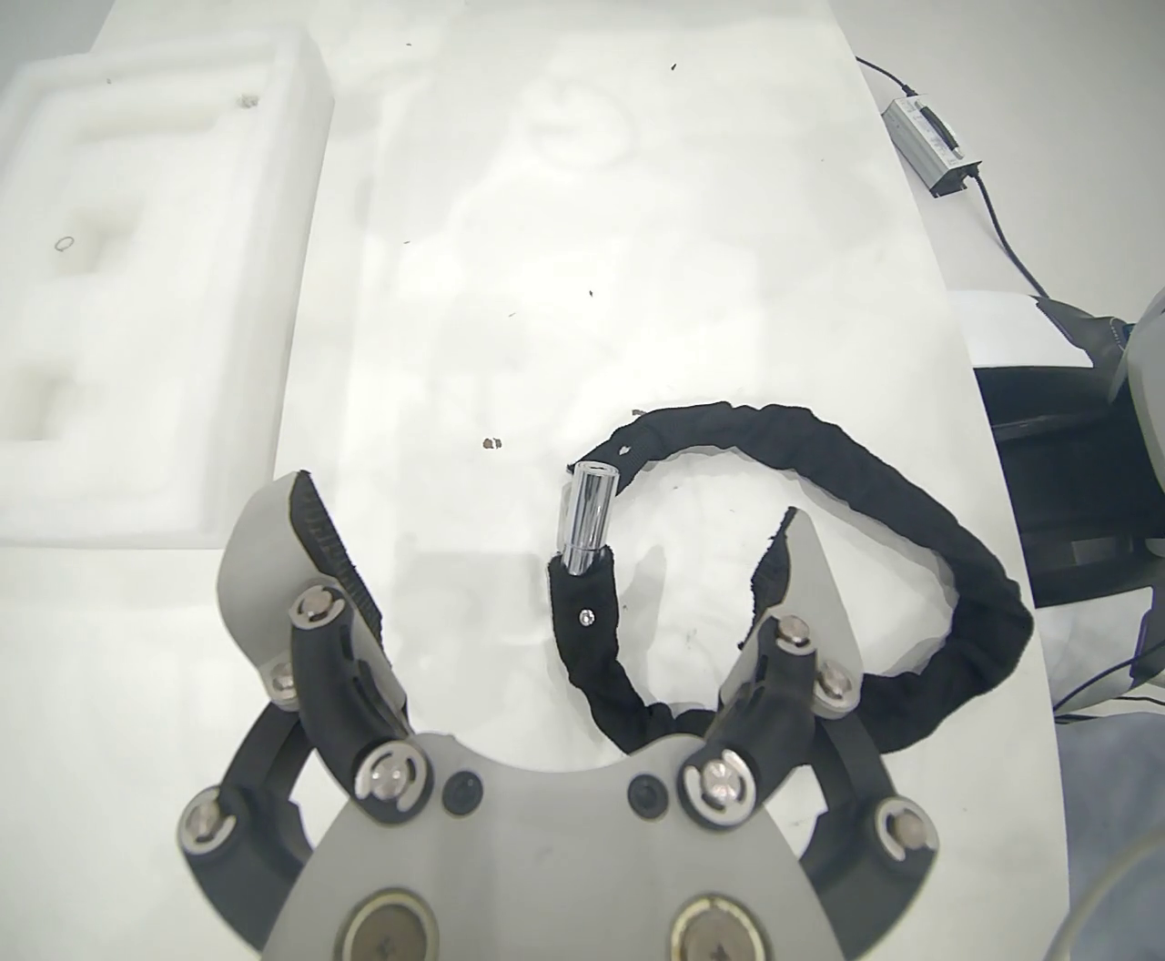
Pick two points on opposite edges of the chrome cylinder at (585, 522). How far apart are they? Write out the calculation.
Physical span: about 4.8 cm
Edge pixels: (574, 574), (598, 462)
Span in the image = sqrt((598 - 574)^2 + (574 - 462)^2) = 115 px
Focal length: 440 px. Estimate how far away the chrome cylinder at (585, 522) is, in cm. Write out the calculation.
Depth = focal length * physical span / span in the image = 440 * 4.8 / 115 = 18.4 cm
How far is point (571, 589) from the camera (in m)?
0.185
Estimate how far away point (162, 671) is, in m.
0.189
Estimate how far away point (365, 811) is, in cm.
5.4
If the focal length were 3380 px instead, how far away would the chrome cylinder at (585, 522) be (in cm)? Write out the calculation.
Depth = focal length * physical span / span in the image = 3380 * 4.8 / 115 = 141.1 cm
